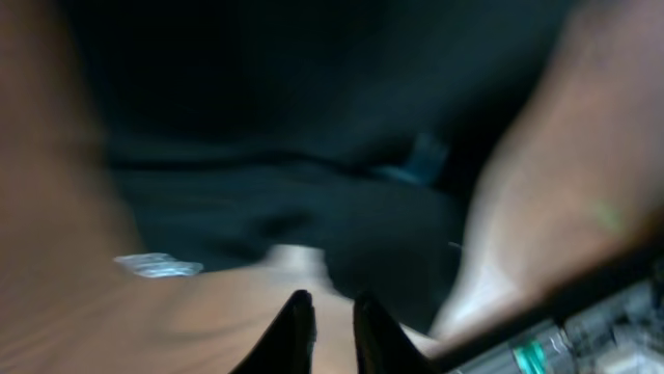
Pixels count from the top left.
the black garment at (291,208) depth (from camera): 8.1 in.
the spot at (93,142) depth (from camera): 6.7 in.
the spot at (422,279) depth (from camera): 9.8 in.
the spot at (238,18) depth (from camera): 6.1 in.
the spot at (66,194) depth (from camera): 7.1 in.
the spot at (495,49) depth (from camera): 7.1 in.
